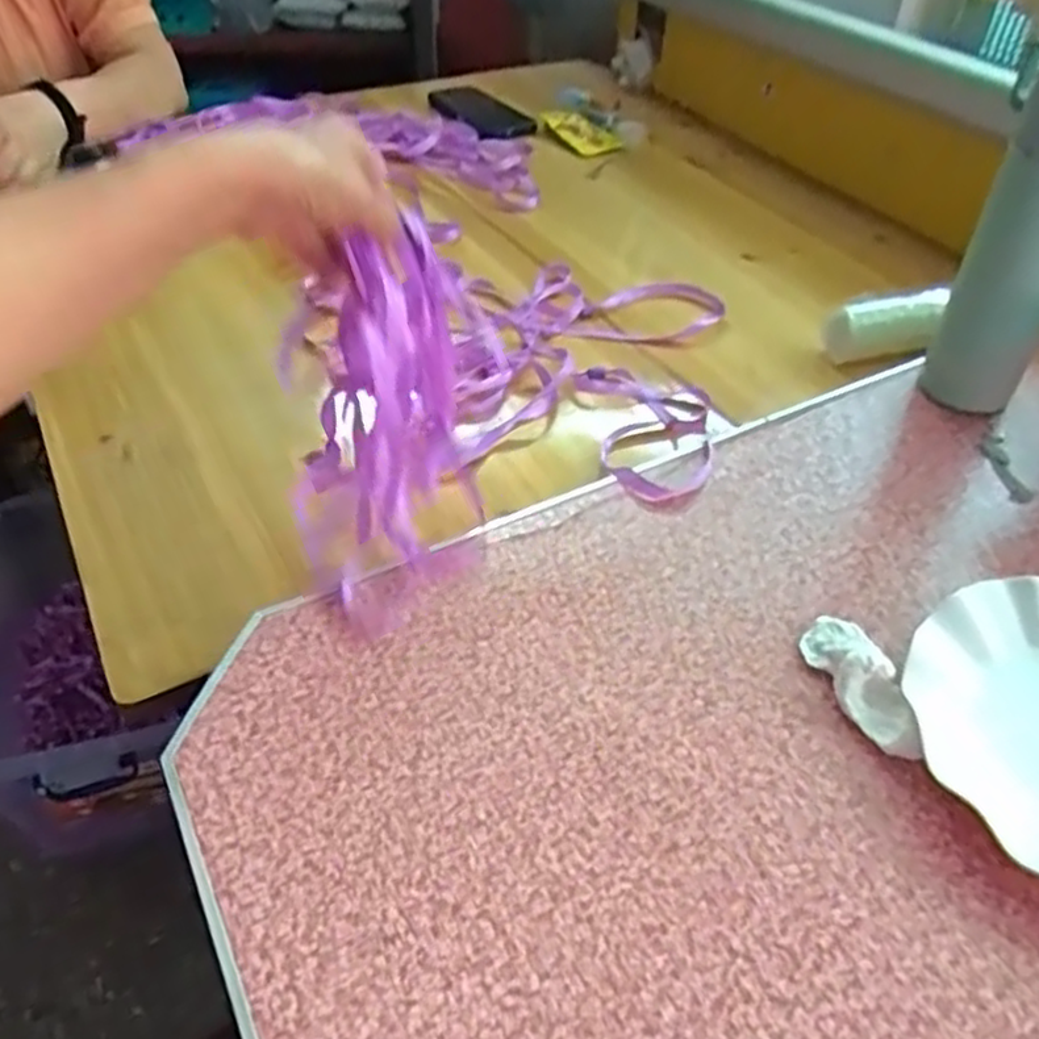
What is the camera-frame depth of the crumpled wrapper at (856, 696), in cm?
45.5
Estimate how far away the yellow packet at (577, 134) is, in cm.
105.7
